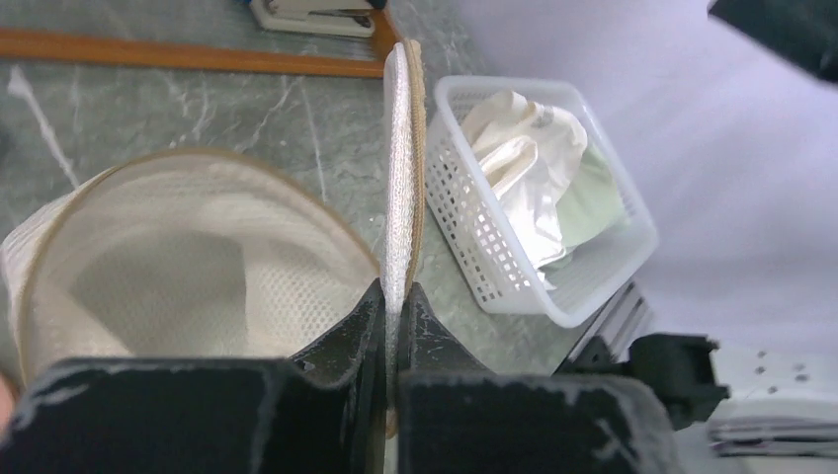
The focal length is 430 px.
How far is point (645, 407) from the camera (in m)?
0.03
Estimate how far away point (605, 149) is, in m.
0.62
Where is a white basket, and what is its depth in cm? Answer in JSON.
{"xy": [507, 288], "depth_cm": 41.1}
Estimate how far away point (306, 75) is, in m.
0.44
